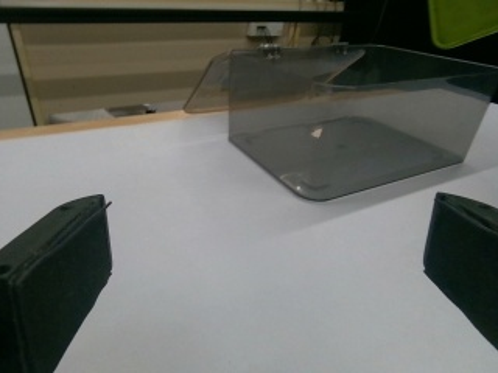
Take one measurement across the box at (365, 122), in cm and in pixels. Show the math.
Physical span ≈ 25.7 cm
Opposite edges: (229, 122), (480, 122)
Span in the image = 480 − 229 = 251 px
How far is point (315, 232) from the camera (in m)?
0.252
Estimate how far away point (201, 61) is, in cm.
152.0
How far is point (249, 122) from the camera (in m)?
0.340
